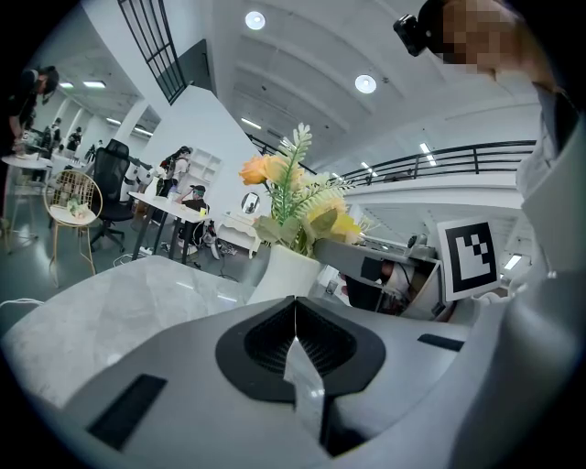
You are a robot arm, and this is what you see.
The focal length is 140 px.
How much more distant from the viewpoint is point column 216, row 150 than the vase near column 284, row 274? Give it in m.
2.63
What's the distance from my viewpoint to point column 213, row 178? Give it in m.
2.88
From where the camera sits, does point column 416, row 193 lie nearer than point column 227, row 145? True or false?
True.
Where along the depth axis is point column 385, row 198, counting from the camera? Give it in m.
2.64
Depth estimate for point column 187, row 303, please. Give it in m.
0.26
